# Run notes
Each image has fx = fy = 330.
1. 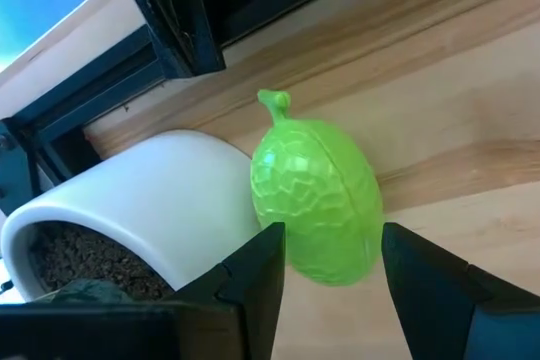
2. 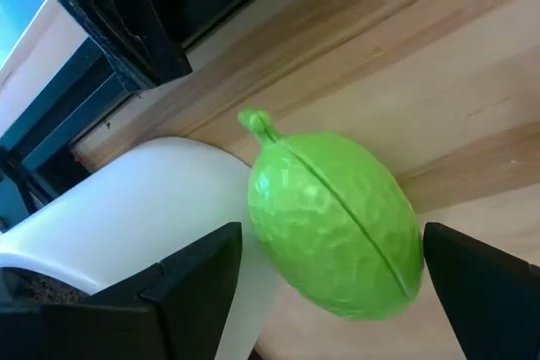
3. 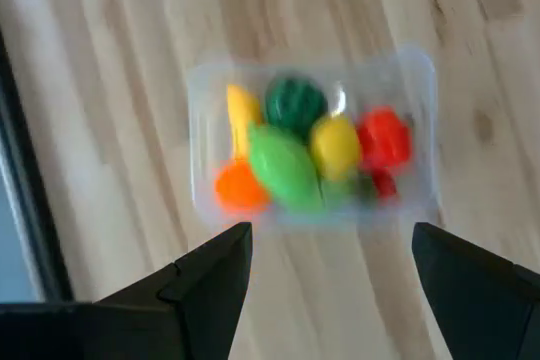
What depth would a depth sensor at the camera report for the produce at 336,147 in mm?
269 mm

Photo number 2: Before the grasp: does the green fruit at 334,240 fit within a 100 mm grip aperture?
yes

